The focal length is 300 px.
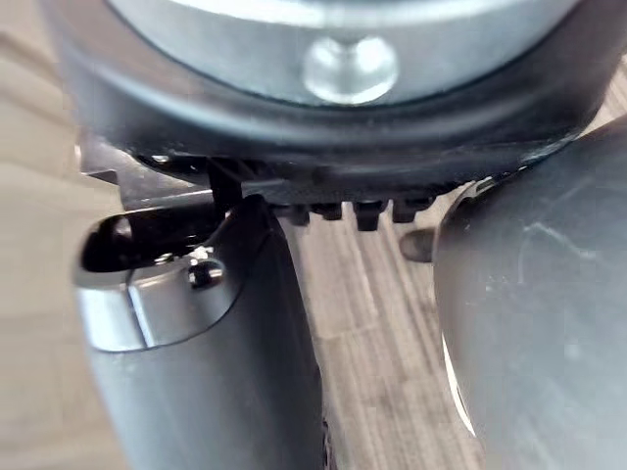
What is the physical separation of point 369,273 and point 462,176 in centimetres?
54.1

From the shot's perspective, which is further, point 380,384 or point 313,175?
point 380,384

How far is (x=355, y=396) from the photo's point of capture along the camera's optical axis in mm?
589

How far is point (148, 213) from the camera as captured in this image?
0.06 meters

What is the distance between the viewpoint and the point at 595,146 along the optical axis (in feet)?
0.20

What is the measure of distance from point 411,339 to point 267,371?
0.56 m

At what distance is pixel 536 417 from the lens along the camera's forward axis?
61 millimetres

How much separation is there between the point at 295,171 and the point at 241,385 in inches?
1.88

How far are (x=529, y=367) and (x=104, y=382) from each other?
8.5 centimetres

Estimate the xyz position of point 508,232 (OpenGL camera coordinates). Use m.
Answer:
(0.045, 0.002, -0.071)

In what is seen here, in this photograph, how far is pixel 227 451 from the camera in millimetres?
60

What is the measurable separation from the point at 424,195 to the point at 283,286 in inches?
1.86

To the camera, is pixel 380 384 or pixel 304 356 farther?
pixel 380 384

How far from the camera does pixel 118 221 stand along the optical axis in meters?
0.06

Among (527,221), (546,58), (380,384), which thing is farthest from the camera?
(380,384)

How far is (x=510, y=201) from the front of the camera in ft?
0.24

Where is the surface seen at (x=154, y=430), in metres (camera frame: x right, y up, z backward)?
(-0.032, -0.037, -0.057)

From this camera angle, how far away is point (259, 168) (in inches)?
2.72

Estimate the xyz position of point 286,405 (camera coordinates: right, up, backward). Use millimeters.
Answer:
(-7, -38, -67)

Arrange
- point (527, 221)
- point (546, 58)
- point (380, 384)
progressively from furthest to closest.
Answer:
1. point (380, 384)
2. point (527, 221)
3. point (546, 58)

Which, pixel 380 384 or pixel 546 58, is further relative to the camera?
pixel 380 384

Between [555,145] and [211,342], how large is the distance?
0.267 ft

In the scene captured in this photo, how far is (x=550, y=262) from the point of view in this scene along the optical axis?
6.1cm
